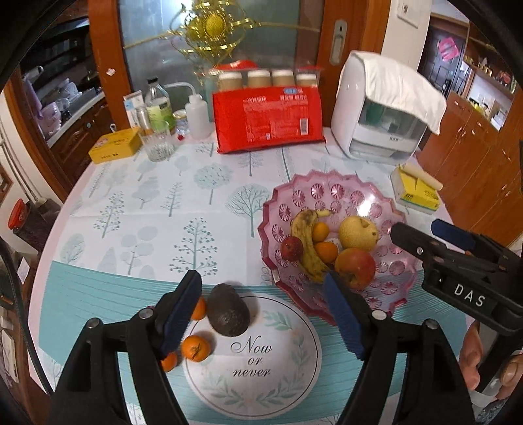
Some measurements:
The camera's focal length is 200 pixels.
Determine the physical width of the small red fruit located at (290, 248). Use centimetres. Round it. 3 cm
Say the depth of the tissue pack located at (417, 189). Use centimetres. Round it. 37 cm
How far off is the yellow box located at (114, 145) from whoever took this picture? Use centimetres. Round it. 45 cm
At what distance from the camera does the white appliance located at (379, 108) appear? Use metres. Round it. 0.36 m
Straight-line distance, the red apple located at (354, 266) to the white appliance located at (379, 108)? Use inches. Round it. 15 in
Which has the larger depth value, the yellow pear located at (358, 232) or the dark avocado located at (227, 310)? the yellow pear
